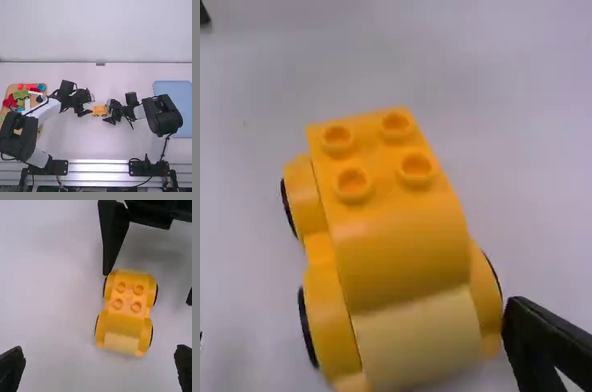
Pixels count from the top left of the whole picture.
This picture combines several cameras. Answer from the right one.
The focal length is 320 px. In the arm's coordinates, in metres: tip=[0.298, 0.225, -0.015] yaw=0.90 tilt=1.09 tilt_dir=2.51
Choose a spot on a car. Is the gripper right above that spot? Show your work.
Car: at (393, 254)
Where the gripper would land: (351, 317)
Offset right in the image ≈ 0.012 m
Offset up in the image ≈ 0.007 m
Image right, in the arm's axes = (cos(yaw), sin(yaw)) = (cos(0.90), sin(0.90)) = (0.622, 0.783)
Image up, in the arm's axes = (-sin(yaw), cos(yaw)) = (-0.783, 0.622)
Move = offset right * image right + offset up * image up = 0.012 * (0.622, 0.783) + 0.007 * (-0.783, 0.622) = (0.002, 0.014) m
Target = tip + move = (0.298, 0.225) + (0.002, 0.014) = (0.300, 0.239) m
Distance to move = sqrt(0.002^2 + 0.014^2) = 0.014 m
Lined up (within 0.02 m)? 0.014 < 0.02, so yes
